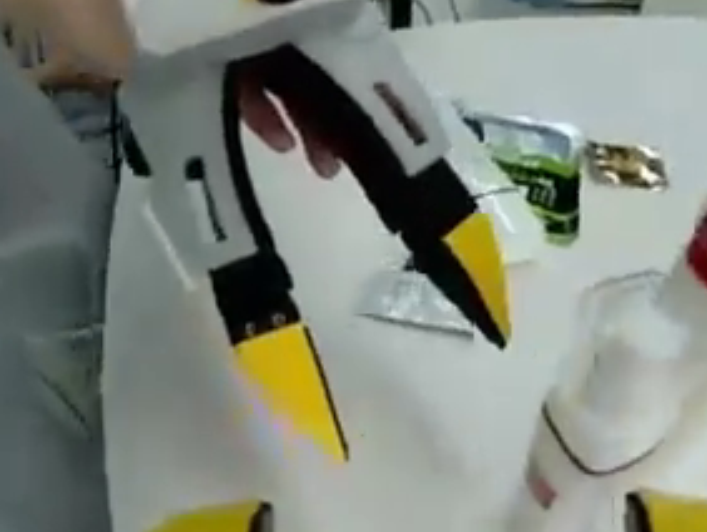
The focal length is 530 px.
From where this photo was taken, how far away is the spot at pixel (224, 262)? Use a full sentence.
Along the camera's viewing axis, the spot at pixel (224, 262) is 6.0 inches out.

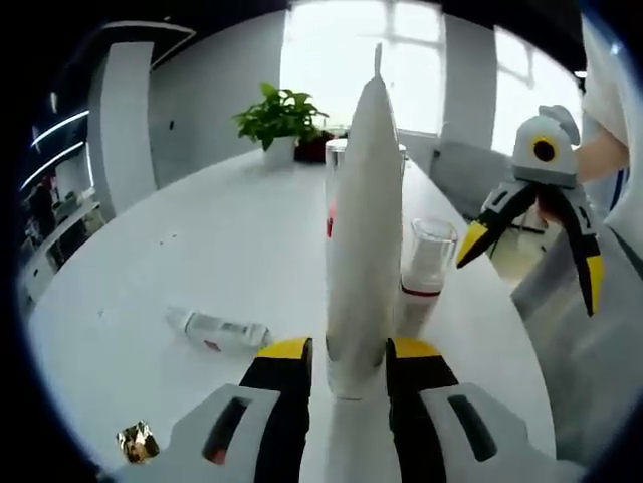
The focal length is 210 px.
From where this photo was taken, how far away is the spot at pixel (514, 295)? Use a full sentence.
Along the camera's viewing axis, the spot at pixel (514, 295) is 8.6 inches out.

